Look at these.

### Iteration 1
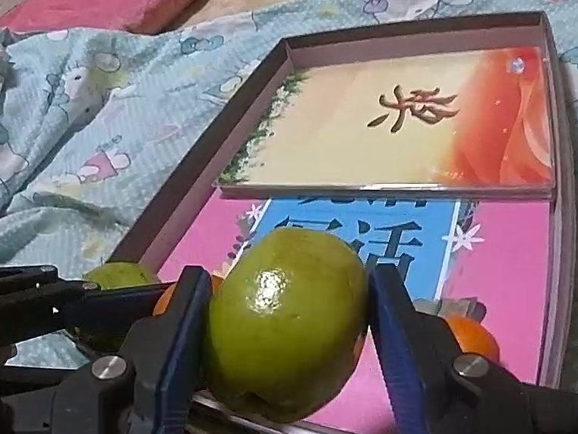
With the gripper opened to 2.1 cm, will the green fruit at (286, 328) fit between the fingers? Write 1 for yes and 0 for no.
0


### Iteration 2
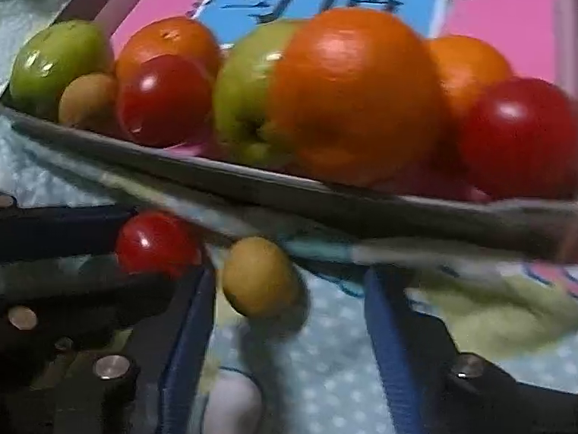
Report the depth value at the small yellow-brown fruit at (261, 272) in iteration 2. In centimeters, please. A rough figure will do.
Depth: 13 cm.

